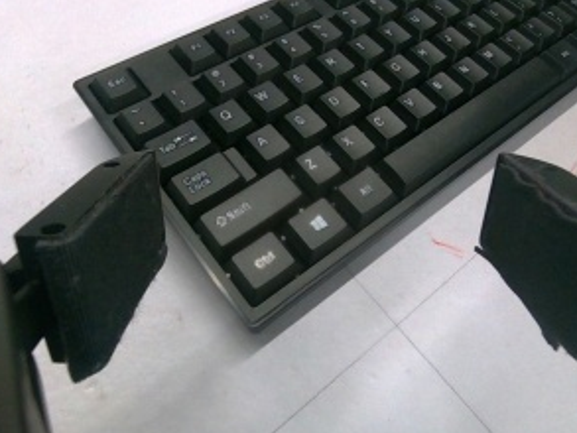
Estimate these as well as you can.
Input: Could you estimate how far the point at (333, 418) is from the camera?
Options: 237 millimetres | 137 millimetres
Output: 137 millimetres
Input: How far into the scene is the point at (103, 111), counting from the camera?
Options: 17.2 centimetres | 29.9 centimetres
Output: 17.2 centimetres
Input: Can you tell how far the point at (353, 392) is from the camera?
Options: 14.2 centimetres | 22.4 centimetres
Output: 14.2 centimetres
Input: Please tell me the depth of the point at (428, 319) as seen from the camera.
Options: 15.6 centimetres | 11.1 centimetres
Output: 15.6 centimetres
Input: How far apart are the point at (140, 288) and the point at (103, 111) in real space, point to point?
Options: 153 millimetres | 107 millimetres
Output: 107 millimetres
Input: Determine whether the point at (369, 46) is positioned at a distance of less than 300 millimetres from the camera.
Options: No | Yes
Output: Yes
